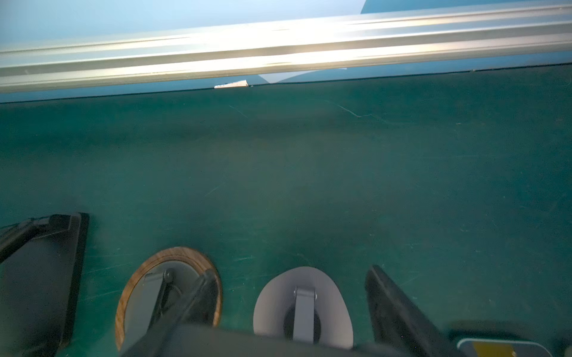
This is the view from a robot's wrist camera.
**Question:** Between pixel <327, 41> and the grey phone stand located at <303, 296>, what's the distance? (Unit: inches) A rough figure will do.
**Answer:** 8 inches

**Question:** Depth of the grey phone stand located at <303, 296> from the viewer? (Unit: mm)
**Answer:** 174 millimeters

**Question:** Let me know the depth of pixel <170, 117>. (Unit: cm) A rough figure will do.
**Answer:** 26 centimeters

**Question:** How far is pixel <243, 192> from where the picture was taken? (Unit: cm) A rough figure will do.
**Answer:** 22 centimeters

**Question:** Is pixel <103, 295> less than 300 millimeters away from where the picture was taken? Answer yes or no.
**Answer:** yes

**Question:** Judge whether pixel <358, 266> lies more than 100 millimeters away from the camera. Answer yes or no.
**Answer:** yes

